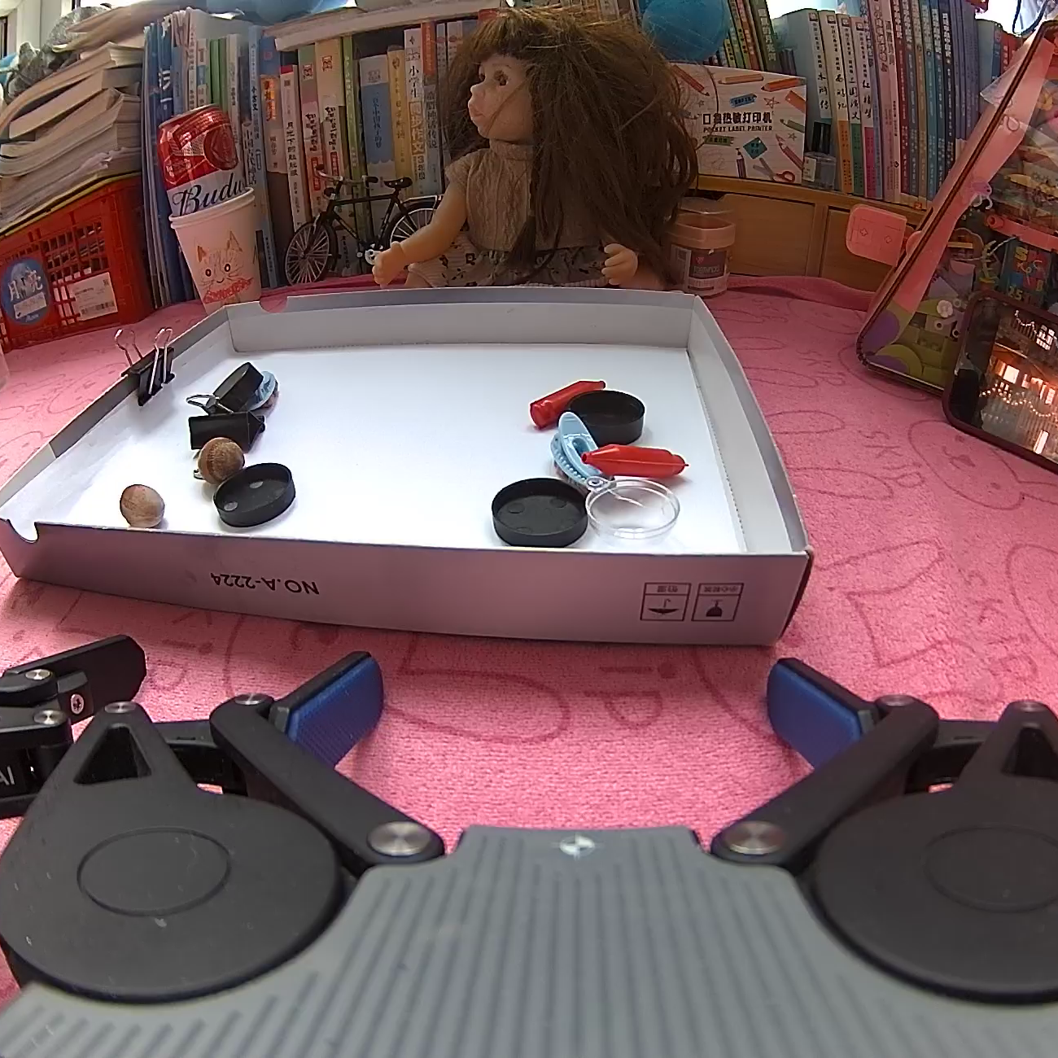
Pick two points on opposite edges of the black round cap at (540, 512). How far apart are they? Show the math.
Physical span ≈ 3.3 cm
Edge pixels: (492, 512), (585, 512)
Span in pixels = 585 - 492 = 93 px
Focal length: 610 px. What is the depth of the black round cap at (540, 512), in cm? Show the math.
Depth = focal length * physical span / span in pixels = 610 * 3.3 / 93 = 21.6 cm
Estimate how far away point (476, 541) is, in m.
0.206
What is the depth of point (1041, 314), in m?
0.246
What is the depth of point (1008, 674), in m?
0.158
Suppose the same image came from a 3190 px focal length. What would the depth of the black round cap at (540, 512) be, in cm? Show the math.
Depth = focal length * physical span / span in pixels = 3190 * 3.3 / 93 = 113.2 cm
